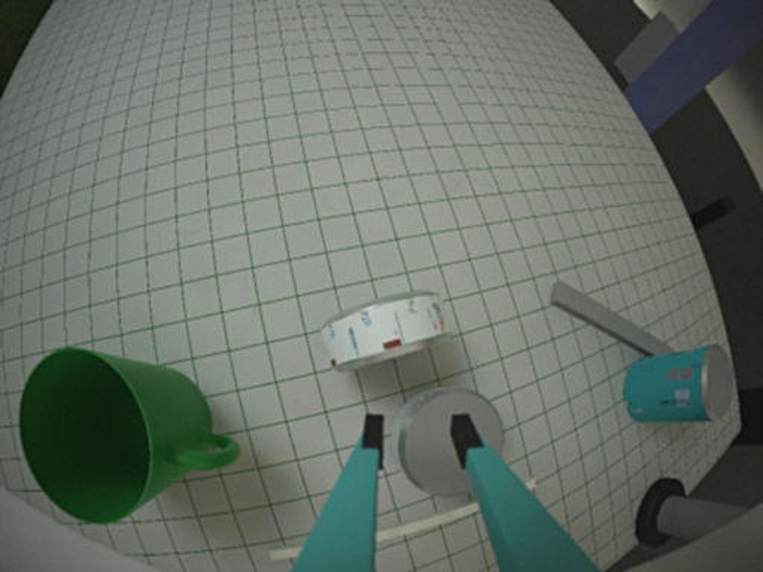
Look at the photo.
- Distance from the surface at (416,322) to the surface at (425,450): 99mm
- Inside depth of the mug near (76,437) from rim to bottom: 114mm
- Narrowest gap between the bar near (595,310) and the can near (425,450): 125mm
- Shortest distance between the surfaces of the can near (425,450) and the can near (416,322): 32mm
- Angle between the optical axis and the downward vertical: 19 degrees
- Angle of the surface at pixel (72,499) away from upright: 0 degrees
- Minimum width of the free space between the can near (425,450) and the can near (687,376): 173mm
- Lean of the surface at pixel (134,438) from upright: 90 degrees
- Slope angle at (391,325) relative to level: 9 degrees
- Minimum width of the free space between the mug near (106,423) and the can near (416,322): 79mm
